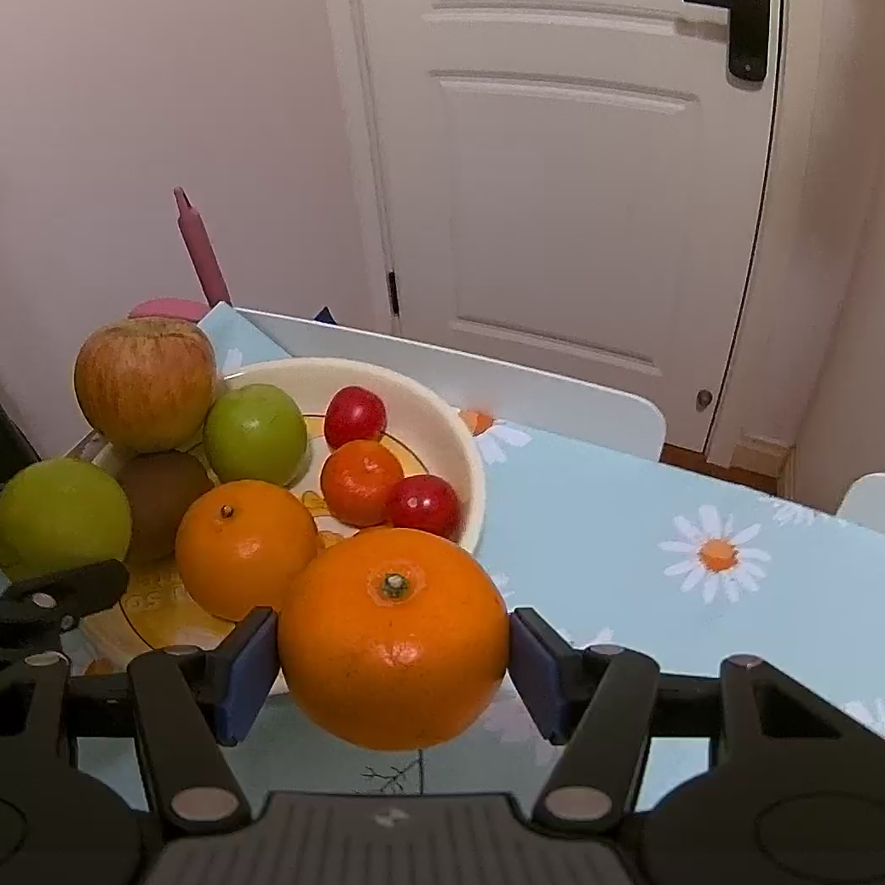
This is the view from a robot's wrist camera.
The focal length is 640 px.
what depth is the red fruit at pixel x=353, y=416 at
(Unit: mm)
320 mm.
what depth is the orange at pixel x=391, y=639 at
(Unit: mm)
117 mm.
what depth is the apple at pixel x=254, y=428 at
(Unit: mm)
297 mm.
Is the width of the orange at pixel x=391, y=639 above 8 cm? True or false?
False.
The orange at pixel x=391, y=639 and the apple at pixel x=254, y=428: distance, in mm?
198 mm.
